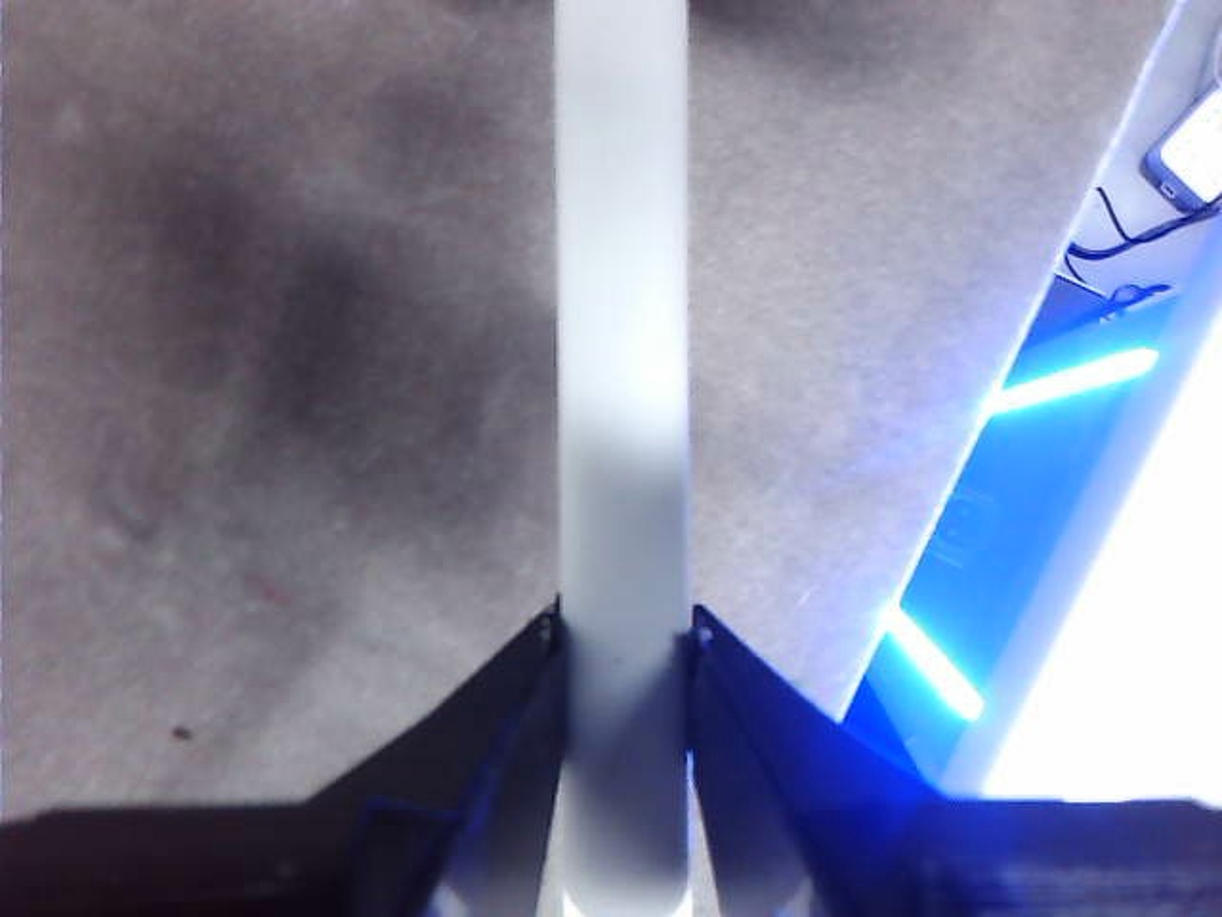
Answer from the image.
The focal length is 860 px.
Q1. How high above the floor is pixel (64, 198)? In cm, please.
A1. Around 0.0 centimetres

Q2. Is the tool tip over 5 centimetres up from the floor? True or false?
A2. True

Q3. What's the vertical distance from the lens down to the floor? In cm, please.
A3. Around 22.0 centimetres

